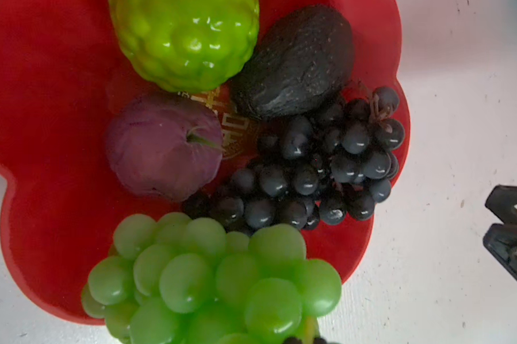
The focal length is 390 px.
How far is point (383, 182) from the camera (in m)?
0.253
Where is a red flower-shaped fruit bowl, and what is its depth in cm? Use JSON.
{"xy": [15, 45], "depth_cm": 16.7}
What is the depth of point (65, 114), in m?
0.197
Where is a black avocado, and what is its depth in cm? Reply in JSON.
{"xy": [294, 61], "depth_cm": 22.7}
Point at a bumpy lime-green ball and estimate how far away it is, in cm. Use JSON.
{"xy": [184, 8], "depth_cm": 17.3}
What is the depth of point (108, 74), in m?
0.218
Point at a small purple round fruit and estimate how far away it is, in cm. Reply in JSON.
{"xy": [164, 145], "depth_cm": 19.2}
